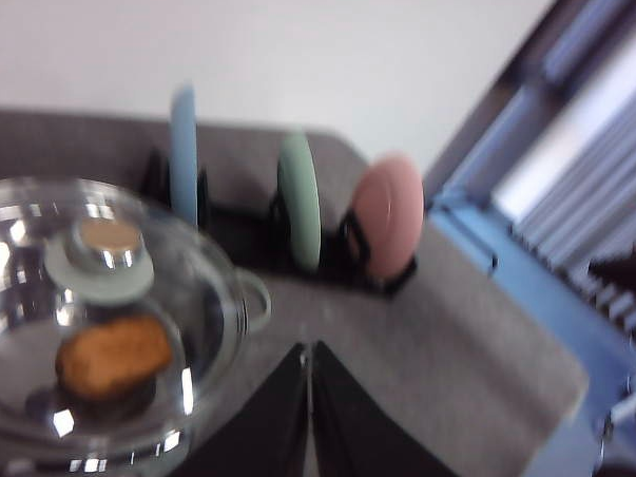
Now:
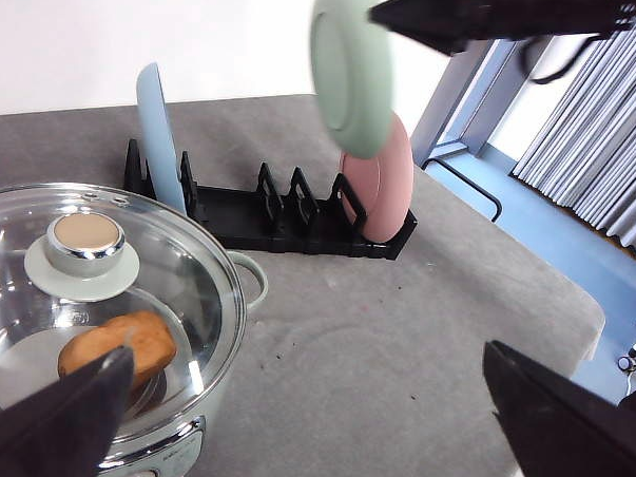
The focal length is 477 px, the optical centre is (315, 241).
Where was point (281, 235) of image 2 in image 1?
[284, 260]
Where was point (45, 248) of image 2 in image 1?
[66, 244]
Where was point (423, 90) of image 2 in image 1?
[436, 138]
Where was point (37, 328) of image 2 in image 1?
[37, 317]
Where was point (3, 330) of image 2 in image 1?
[4, 314]
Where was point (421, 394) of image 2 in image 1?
hidden
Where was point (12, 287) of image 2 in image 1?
[20, 273]
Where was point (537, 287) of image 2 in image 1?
[526, 346]
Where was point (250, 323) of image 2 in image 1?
[247, 343]
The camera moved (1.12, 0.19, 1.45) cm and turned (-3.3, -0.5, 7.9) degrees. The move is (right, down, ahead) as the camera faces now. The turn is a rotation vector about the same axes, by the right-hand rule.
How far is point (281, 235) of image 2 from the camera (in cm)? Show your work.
Same point in image 1: (284, 260)
Lens distortion: small
Without the rotation = (284, 260) rotated by (3.3, 0.5, -7.9) degrees = (289, 236)
Disparity in x = 289 - 281 = 8 px, too small to triangulate
Depth ≈ 68.5 cm
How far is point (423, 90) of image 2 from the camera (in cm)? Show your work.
Same point in image 1: (436, 138)
Lens distortion: small
Without the rotation = (436, 138) rotated by (3.3, 0.5, -7.9) degrees = (425, 92)
Disparity in x = 425 - 423 = 2 px, too small to triangulate
Depth ≈ 167.5 cm
